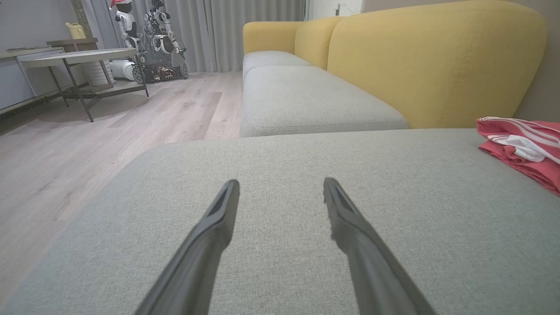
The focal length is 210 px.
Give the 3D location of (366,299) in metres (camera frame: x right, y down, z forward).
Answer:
(0.025, 0.039, 0.061)

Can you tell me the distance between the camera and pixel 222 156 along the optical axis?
409mm

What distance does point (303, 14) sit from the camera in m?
3.229

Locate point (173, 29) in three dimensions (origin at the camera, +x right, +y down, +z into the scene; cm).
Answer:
(-158.6, -204.5, 309.3)

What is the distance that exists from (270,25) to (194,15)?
133.8 centimetres

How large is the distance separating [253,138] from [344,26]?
1.183 meters

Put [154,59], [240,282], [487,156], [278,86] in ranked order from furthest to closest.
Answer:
[154,59], [278,86], [487,156], [240,282]

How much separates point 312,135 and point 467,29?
1.735 feet

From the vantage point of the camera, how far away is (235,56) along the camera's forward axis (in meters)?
3.416

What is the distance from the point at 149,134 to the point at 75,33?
191.7 cm

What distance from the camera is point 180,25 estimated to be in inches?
121.42

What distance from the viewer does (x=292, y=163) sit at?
37.2 cm

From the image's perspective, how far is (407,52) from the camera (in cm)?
74.9

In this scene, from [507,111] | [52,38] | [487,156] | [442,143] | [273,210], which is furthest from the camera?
[52,38]

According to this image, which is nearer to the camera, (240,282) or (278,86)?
(240,282)

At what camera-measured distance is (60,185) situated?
0.932 m

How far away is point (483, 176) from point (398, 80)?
59.4cm

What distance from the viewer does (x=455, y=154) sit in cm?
39.2

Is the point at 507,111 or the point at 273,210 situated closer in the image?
the point at 273,210

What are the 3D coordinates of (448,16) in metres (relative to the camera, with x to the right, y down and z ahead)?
(0.502, -0.449, 0.609)

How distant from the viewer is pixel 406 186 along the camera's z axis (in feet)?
1.025

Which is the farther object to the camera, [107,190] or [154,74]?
[154,74]

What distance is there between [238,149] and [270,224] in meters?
0.213
